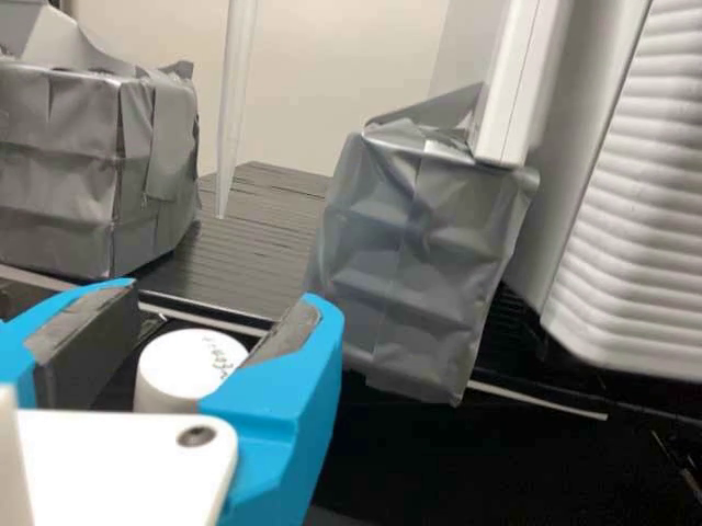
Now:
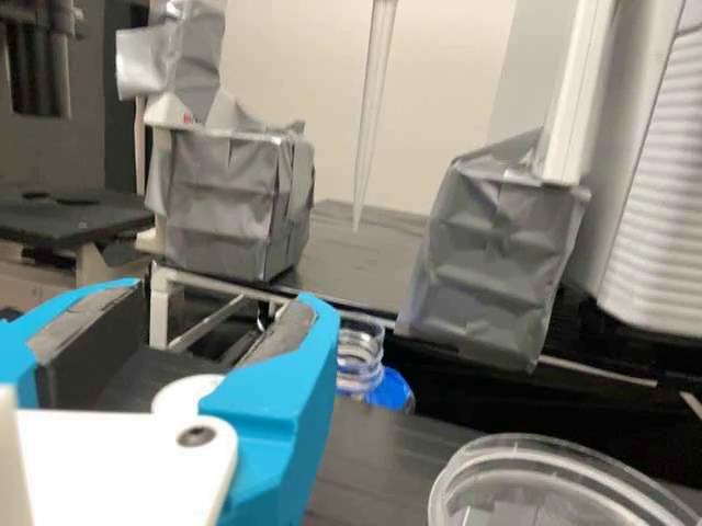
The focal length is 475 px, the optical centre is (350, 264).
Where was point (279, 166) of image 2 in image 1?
[123, 119]
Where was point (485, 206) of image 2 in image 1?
[398, 191]
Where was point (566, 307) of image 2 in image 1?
[506, 308]
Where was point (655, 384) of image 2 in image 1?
[605, 417]
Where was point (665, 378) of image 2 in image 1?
[616, 409]
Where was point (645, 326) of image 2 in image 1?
[602, 363]
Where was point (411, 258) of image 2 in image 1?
hidden
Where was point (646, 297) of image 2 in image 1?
[605, 326]
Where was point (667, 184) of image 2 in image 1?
[643, 169]
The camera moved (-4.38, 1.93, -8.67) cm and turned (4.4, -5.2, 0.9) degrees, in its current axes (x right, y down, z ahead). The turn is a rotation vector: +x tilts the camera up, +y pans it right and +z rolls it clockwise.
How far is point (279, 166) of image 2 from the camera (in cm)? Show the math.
Match in image 1: (123, 119)
Lens distortion: small
With the camera's turn undone = (123, 119) rotated by (-4.4, 5.2, -0.9) degrees = (176, 166)
Parallax in x = 176 − 279 = -103 px
Pixels from centre = 176 − 350 = -174 px
Depth = (focal length × move right − pixels from centre × move ahead) ÷ parallax = (475 × (-4.38) − (-174) × (-8.67)) ÷ (-103) = (-2080.5 − 1508.58) ÷ (-103) = -3589.08 ÷ (-103) = 34.8 cm
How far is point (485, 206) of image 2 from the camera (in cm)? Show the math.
Match in image 1: (398, 191)
Lens distortion: small
With the camera's turn undone = (398, 191) rotated by (-4.4, 5.2, -0.9) degrees = (441, 226)
Parallax in x = 441 − 485 = -44 px
Pixels from centre = 441 − 350 = 91 px
Depth = (focal length × move right − pixels from centre × move ahead) ÷ parallax = (475 × (-4.38) − 91 × (-8.67)) ÷ (-44) = (-2080.5 − (-788.97)) ÷ (-44) = -1291.53 ÷ (-44) = 29.4 cm
